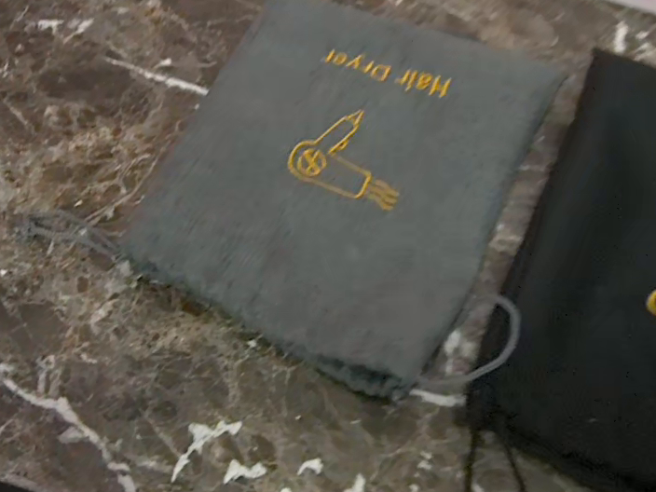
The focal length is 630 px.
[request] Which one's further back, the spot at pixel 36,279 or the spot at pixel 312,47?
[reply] spot at pixel 312,47
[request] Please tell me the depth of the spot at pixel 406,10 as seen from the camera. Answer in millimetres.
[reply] 480
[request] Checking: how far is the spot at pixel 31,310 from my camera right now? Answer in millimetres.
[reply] 350
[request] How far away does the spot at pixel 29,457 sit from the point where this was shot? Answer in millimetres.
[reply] 310
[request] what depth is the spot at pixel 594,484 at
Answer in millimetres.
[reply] 313
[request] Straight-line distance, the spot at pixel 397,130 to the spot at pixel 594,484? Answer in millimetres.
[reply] 219
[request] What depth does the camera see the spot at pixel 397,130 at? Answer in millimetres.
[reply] 414
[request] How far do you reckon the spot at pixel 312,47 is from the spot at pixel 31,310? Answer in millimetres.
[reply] 251
